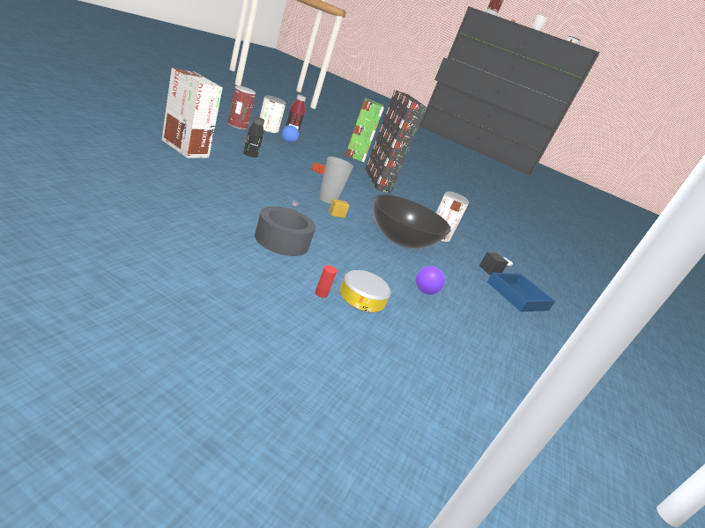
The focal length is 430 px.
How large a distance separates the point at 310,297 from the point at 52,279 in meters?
0.350

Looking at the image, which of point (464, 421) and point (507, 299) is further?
point (507, 299)

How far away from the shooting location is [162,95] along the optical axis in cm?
142.9

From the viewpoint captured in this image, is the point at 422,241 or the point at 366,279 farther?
the point at 422,241

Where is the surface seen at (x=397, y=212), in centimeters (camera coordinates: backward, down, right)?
(-110.7, -13.3, 11.5)

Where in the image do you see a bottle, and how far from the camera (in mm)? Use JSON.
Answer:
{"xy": [297, 113], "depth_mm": 1491}

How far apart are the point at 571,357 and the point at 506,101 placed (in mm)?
2663

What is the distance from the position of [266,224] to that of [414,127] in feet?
2.226

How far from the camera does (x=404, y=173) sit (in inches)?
65.04

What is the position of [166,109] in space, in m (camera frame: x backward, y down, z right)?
(-1.037, -0.374, -0.449)

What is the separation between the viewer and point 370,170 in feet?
4.739

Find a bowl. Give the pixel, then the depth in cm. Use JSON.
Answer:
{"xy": [409, 217], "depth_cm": 111.1}

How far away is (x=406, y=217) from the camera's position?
3.646 ft

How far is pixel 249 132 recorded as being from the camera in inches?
46.09

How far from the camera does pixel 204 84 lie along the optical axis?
3.156ft

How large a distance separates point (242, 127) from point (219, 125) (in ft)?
0.242

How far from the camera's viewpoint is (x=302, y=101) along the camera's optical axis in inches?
58.64

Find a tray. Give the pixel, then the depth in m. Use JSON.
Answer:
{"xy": [523, 289], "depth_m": 1.035}

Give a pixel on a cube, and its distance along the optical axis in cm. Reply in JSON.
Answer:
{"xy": [493, 263], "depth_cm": 104.3}

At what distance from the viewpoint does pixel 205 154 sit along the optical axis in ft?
3.501

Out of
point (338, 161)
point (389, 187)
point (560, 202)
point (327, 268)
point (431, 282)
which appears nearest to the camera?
point (327, 268)
